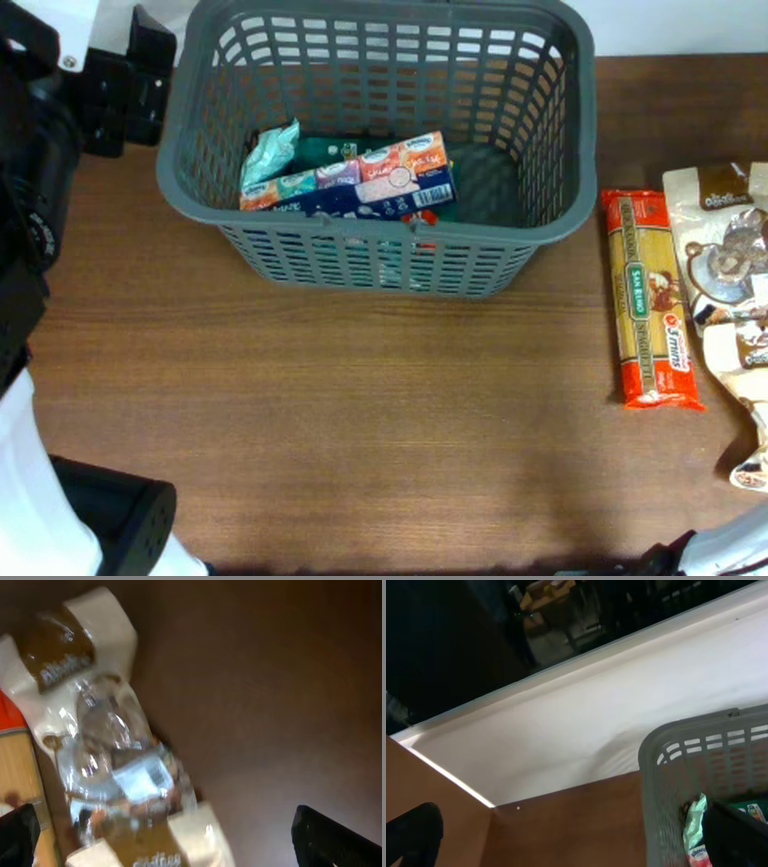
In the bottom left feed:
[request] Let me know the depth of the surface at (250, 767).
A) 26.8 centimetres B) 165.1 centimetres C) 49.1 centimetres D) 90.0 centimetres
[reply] A)
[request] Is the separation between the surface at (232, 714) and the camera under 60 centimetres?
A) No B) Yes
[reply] B)
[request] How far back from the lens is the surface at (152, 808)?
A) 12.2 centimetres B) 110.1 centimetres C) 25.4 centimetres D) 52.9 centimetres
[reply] C)
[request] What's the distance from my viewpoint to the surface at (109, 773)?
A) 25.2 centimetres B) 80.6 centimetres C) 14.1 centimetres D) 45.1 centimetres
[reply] A)
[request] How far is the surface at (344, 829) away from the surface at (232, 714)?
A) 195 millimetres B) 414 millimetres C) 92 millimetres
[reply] A)
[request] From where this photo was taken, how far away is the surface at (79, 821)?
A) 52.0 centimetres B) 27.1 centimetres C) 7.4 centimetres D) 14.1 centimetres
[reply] B)
